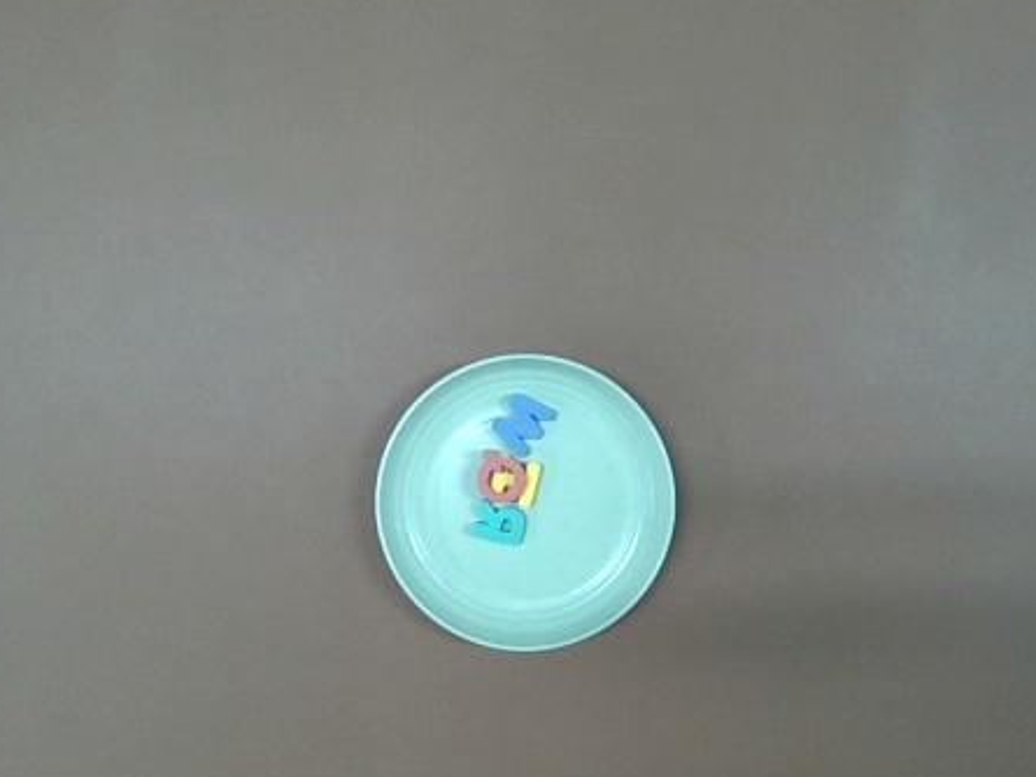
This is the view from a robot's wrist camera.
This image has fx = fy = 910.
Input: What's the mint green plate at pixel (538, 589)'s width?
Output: 198 millimeters
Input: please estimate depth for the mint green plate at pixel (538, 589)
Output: 626 millimeters
